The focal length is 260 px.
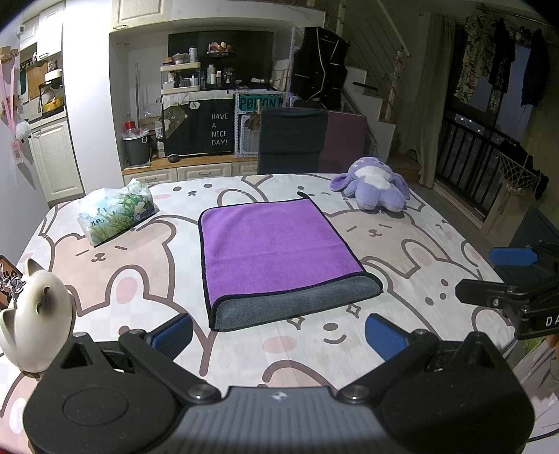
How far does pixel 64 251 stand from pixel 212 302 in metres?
0.404

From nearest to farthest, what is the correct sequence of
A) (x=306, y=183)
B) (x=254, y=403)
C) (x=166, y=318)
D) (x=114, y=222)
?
(x=254, y=403), (x=166, y=318), (x=114, y=222), (x=306, y=183)

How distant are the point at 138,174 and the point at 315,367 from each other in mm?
2261

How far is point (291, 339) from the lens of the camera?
0.373 metres

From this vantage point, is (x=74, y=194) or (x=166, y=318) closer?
(x=166, y=318)

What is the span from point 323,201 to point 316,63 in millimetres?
1727

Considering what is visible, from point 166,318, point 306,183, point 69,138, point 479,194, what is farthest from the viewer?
point 479,194

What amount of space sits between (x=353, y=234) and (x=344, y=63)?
6.435 ft

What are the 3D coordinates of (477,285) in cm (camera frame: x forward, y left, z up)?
(14.9, -14.5, -2.3)

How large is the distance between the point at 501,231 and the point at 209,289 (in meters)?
2.749

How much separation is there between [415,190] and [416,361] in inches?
120.80

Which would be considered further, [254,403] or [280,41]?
[280,41]

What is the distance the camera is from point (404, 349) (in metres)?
0.080

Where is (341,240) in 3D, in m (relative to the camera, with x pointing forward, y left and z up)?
(0.555, -0.136, 0.030)

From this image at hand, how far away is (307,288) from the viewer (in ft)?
1.424

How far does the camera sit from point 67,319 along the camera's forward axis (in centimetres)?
32.2

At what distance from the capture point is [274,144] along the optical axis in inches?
51.87

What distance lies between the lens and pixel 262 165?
138.7 centimetres

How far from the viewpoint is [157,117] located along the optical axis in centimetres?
207.1

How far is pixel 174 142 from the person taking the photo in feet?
6.560

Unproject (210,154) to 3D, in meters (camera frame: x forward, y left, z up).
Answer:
(2.173, 0.606, 0.900)

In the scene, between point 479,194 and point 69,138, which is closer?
point 69,138

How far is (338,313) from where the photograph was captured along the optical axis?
415 mm
